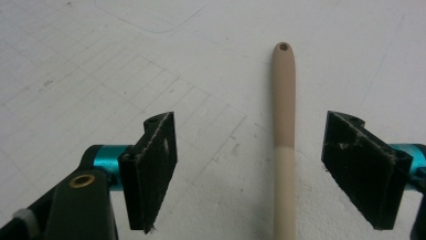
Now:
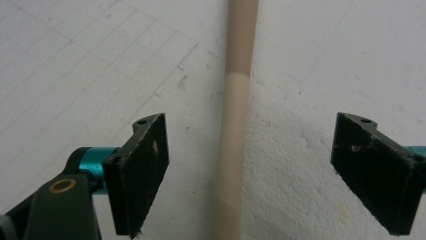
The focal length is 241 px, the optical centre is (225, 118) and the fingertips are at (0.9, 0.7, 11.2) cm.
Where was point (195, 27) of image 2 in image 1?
[243, 101]
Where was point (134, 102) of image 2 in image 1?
[195, 166]
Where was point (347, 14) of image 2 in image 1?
[369, 93]
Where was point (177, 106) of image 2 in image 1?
[232, 171]
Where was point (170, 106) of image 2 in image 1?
[226, 170]
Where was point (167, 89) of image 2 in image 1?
[222, 155]
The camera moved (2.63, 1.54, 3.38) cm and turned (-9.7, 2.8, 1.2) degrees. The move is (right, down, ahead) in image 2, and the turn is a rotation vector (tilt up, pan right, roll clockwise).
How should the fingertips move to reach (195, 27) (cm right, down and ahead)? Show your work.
Same point in image 1: (243, 101)
Lens distortion: small
Without the rotation = (243, 101) rotated by (9.7, -2.8, -1.2) degrees = (231, 59)
Disparity in x = 231 - 195 = 36 px
Pixels from centre = 231 - 225 = 6 px
Depth = (focal length * move right - pixels from centre * move ahead) / disparity = (241 * 2.63 - 6 * 3.38) / 36 = (633.83 - 20.28) / 36 = 613.55 / 36 = 17.0 cm
Right of the camera = (x - centre x) * depth / focal length = (195 - 225) * 17.0 / 241 = -2.1 cm
Down from the camera = (y - centre y) * depth / focal length = (27 - 118) * 17.0 / 241 = -6.4 cm
From the fingertips = (right, down, depth) - fingertips = (-2.1, -6.4, 17.0) - (0.9, 0.7, 11.2) = (-3.0, -7.1, 5.8) cm
Would the fingertips close on that exact spot? no
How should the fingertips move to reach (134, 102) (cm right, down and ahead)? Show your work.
Same point in image 1: (195, 166)
Lens distortion: small
Without the rotation = (195, 166) rotated by (9.7, -2.8, -1.2) degrees = (184, 125)
Disparity in x = 184 - 134 = 50 px
Pixels from centre = 184 - 225 = -41 px
Depth = (focal length * move right - pixels from centre * move ahead) / disparity = (241 * 2.63 - (-41) * 3.38) / 50 = (633.83 - (-138.58)) / 50 = 772.41 / 50 = 15.4 cm
Right of the camera = (x - centre x) * depth / focal length = (134 - 225) * 15.4 / 241 = -5.8 cm
Down from the camera = (y - centre y) * depth / focal length = (102 - 118) * 15.4 / 241 = -1.0 cm
From the fingertips = (right, down, depth) - fingertips = (-5.8, -1.0, 15.4) - (0.9, 0.7, 11.2) = (-6.7, -1.7, 4.2) cm
Would the fingertips close on that exact spot? no
